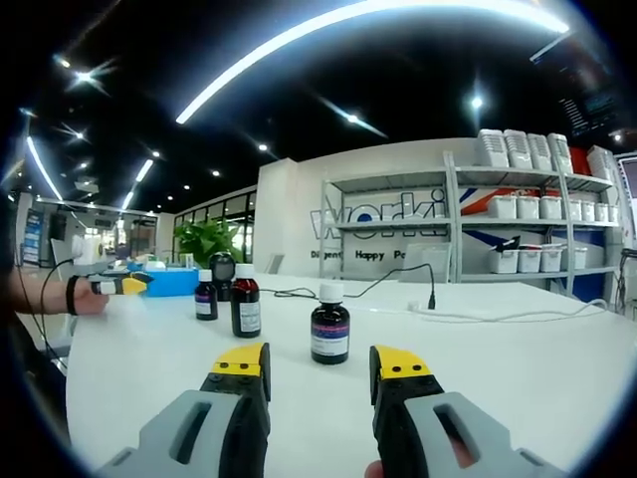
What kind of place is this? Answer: An indoor office or lab workspace
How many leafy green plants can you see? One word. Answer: One
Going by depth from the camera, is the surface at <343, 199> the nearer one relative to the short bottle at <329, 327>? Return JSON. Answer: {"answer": false}
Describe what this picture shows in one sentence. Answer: A gripper with yellow-tipped jaws points at small dark bottles with white caps on a white table, with storage shelves and a plant in the background.
